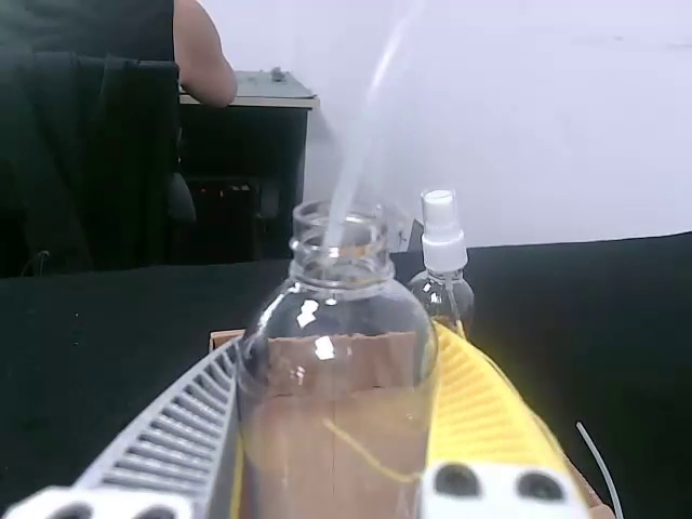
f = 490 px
What's the distance from my viewpoint to the spot at pixel (337, 437)? Tell me briefly. Roughly 0.09 meters.
what's the real distance the spot at pixel (337, 437) to the spot at pixel (577, 78)
Tell me briefly. Somewhere around 0.94 meters.
Q: distance between the spot at pixel (256, 420) and the spot at pixel (311, 79)? Tell me briefly. They're about 1.65 meters apart.
ok so the spot at pixel (583, 388) and the spot at pixel (256, 420), which one is further away from the camera in this shot
Tell me briefly. The spot at pixel (583, 388) is further.
